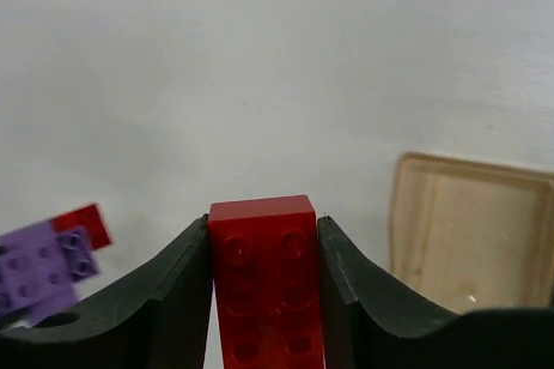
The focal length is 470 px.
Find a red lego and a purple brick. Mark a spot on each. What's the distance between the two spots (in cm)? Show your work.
Red lego: at (263, 241), depth ≈ 13.2 cm
Purple brick: at (74, 243), depth ≈ 27.8 cm
Offset in the image plane ≈ 12.1 cm
Depth offset = 27.8 - 13.2 = 14.6 cm
Straight-line distance = √(offset in the image plane² + depth offset²) = √(12.1² + 14.6²) = 19.0 cm
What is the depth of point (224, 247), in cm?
13.1
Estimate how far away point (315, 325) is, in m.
0.140
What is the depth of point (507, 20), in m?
0.278
